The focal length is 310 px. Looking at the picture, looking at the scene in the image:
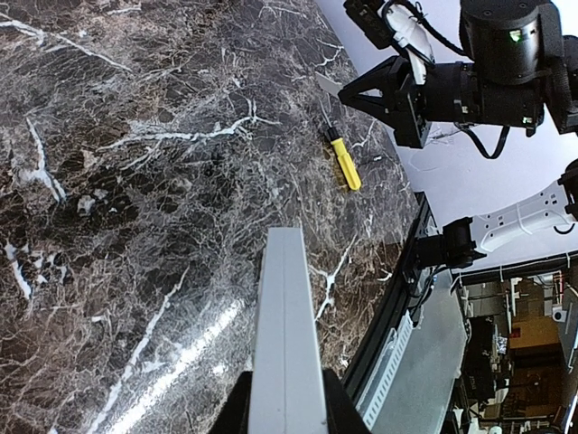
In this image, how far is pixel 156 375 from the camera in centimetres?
20.5

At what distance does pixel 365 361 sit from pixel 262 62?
442 mm

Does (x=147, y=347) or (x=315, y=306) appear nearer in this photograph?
(x=147, y=347)

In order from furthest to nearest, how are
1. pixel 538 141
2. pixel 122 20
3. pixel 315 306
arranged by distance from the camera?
pixel 538 141
pixel 315 306
pixel 122 20

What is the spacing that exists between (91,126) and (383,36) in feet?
0.810

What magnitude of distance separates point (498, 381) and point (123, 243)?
14.371 ft

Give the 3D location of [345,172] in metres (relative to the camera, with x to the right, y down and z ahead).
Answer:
(0.096, -0.069, 0.455)

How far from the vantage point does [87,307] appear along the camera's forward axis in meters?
0.182

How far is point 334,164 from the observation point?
44.8 cm

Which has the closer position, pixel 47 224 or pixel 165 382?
pixel 47 224

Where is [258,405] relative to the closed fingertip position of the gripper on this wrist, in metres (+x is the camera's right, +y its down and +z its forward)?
(-0.008, -0.008, -0.025)

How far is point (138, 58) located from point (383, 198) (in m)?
0.460

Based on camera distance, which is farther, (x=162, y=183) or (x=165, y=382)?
(x=162, y=183)

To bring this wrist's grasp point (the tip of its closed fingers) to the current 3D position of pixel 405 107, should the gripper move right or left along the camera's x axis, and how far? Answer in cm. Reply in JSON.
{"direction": "right", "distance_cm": 10.1}

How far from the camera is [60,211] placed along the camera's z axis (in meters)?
0.181

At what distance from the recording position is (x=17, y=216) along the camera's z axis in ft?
0.514

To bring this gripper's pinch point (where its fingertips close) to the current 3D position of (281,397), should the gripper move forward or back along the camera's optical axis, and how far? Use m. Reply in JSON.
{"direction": "back", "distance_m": 0.022}

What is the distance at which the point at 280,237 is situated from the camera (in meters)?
0.158

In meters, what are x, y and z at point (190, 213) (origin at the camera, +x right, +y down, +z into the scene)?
(-0.079, -0.004, 0.261)

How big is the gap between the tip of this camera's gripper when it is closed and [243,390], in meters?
0.021

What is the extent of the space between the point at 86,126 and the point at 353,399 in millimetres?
443

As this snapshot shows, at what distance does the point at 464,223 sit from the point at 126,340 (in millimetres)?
545

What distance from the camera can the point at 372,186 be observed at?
528 millimetres

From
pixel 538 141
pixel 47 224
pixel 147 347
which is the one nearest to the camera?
pixel 47 224

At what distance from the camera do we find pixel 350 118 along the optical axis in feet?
1.736

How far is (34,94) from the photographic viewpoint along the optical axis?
0.568ft

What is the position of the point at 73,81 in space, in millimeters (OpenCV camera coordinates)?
(-171, -112, 198)
